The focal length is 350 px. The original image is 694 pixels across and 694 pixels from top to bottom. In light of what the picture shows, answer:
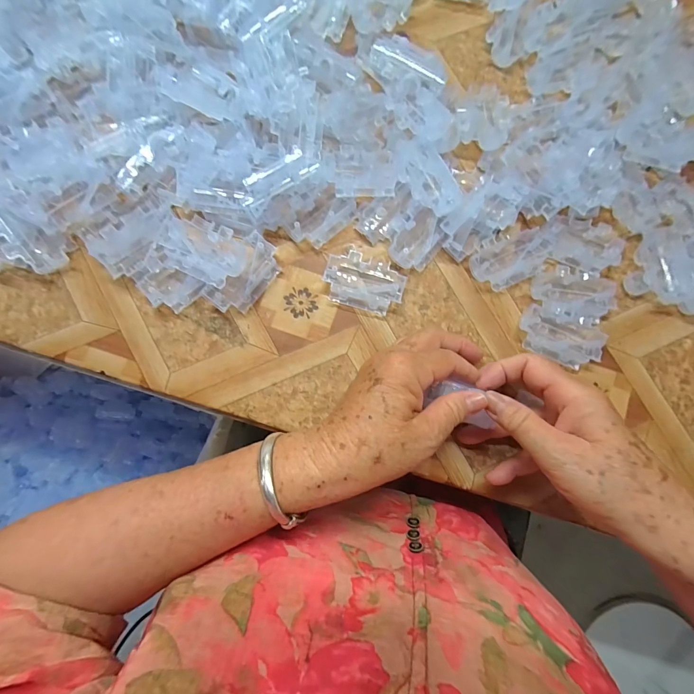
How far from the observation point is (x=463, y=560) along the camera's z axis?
26.5cm

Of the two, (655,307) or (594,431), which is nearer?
(594,431)

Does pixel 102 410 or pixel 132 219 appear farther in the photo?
pixel 102 410

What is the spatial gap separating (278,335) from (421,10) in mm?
350

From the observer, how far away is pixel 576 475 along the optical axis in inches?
7.66

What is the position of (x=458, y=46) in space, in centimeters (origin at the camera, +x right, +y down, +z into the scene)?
(10.9, -29.6, 34.0)

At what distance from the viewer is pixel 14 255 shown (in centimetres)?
26.9

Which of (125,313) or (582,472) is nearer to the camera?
(582,472)

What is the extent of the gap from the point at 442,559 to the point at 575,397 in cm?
15.6

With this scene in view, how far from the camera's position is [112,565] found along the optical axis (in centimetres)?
19.5

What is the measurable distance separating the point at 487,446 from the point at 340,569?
0.493 ft

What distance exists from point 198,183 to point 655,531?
375 mm

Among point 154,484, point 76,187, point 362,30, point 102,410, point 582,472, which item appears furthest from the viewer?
point 102,410

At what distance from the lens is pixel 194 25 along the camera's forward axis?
0.314 meters

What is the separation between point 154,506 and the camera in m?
0.206

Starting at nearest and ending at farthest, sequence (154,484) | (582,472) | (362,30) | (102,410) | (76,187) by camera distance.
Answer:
(582,472), (154,484), (76,187), (362,30), (102,410)

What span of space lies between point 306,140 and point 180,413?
2.331 feet

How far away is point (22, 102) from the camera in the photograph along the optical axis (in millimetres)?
285

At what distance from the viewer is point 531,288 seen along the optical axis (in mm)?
308

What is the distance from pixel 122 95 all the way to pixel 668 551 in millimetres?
480

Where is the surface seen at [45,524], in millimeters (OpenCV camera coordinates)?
(-174, 103, 200)

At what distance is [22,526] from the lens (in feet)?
0.665

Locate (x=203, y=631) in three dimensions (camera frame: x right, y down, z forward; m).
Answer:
(-0.073, 0.144, 0.176)
